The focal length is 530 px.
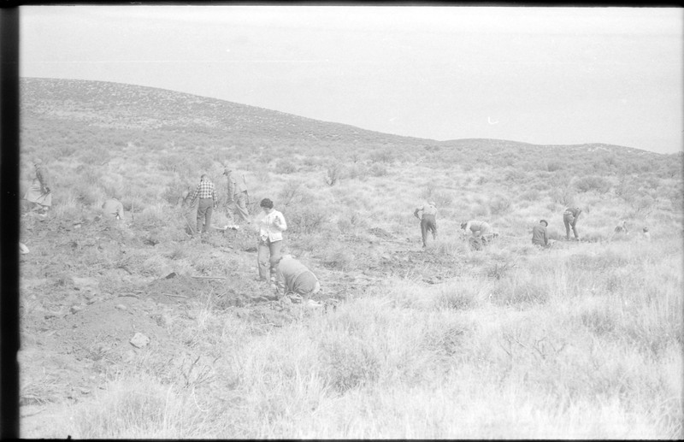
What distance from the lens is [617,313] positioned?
6145mm

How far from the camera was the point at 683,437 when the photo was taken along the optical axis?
3684mm

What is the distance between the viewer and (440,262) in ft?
40.0

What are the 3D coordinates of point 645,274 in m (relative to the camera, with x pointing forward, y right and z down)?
(8.02, 4.60, 0.82)

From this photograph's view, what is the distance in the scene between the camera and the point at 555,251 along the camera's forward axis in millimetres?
12695

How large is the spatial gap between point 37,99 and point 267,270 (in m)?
55.5

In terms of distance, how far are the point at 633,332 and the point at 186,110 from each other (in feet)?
214

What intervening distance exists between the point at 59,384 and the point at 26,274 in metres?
4.83

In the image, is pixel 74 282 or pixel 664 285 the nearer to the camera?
pixel 664 285

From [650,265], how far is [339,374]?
21.2 feet

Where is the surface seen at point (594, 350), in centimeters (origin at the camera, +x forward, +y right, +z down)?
(482, 230, 118)

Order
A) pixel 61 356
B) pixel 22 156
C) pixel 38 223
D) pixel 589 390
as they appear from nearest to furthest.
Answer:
pixel 589 390 → pixel 61 356 → pixel 38 223 → pixel 22 156

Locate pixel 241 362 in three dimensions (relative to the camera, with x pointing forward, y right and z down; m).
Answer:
(5.20, -0.99, 1.39)

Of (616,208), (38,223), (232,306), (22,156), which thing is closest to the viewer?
(232,306)

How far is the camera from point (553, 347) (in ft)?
16.0

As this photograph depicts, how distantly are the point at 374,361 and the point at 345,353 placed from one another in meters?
0.30

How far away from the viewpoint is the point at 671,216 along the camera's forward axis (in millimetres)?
19609

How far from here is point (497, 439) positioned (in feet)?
10.7

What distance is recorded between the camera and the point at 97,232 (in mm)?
12328

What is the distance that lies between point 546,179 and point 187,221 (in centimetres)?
2282

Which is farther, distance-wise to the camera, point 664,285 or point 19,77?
point 664,285

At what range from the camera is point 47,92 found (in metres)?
57.7
